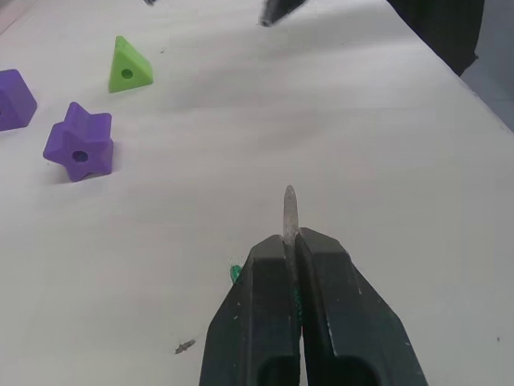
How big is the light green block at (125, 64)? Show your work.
Real span ≈ 2.8 cm
Endpoints: (112, 64), (149, 64)
Span in pixels = 149 - 112 = 37 px
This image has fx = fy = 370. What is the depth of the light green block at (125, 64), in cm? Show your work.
Distance = focal length * real span / span in pixels = 370 * 2.8 / 37 = 28.0 cm
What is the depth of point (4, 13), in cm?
45.1
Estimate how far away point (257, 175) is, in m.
0.184
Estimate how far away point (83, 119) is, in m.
0.194
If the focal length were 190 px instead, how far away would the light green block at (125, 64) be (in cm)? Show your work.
Distance = focal length * real span / span in pixels = 190 * 2.8 / 37 = 14.4 cm
